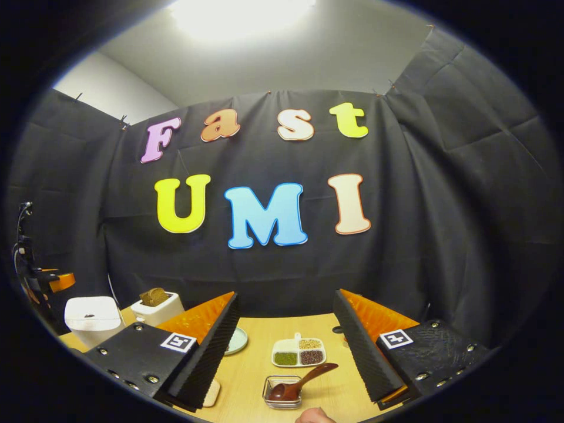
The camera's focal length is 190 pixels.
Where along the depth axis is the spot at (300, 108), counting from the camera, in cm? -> around 93.6 centimeters
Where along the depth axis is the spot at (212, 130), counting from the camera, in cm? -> around 91.4 centimeters
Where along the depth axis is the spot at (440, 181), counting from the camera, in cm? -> around 56.9 centimeters
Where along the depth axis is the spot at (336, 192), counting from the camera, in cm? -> around 83.9 centimeters
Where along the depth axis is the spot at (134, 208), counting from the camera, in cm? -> around 82.8 centimeters
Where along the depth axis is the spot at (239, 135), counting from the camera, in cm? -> around 90.8 centimeters
